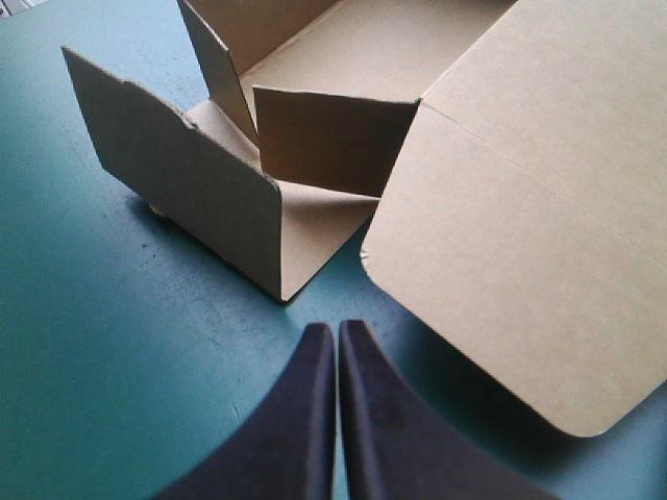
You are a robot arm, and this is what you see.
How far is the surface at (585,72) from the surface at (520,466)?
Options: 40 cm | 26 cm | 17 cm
17 cm
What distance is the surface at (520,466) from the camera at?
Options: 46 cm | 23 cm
23 cm
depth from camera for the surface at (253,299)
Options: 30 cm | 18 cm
30 cm
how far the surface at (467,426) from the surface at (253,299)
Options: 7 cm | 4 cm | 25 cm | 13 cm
13 cm
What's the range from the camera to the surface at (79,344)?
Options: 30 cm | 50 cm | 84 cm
30 cm
